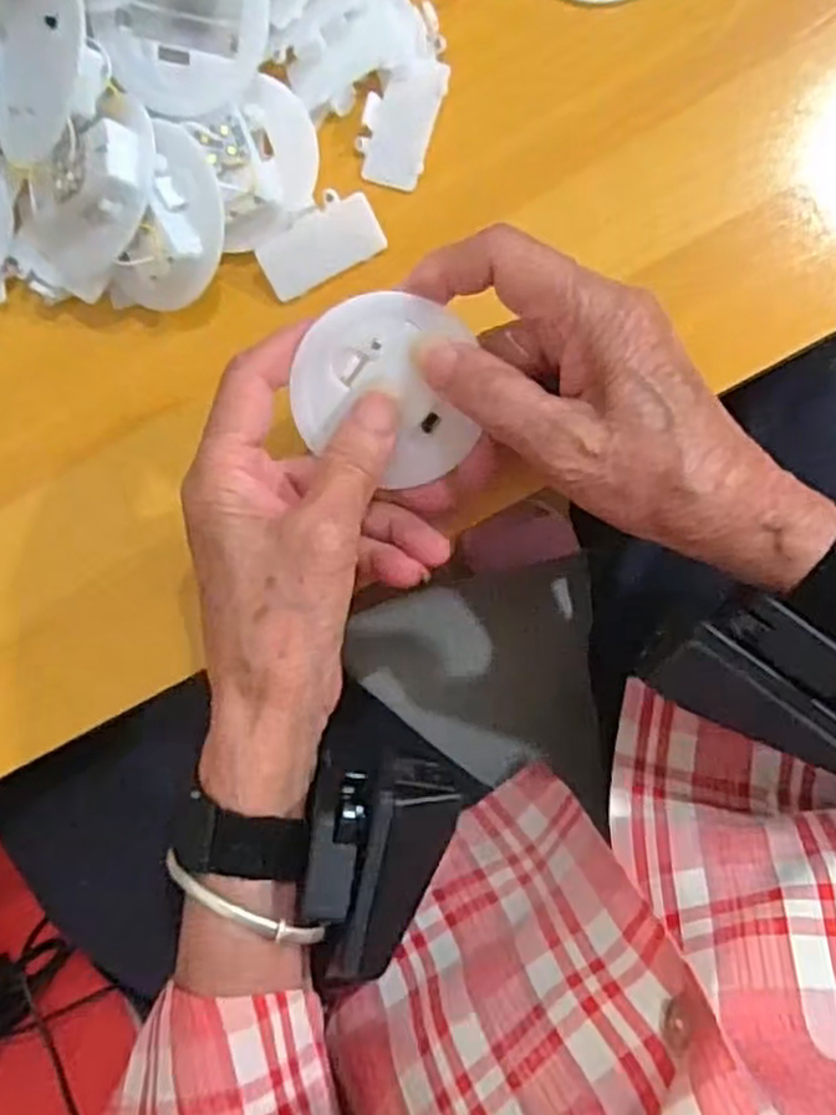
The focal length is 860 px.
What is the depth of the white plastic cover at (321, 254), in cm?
33.2
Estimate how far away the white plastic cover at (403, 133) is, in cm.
33.0
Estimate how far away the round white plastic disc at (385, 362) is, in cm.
29.2
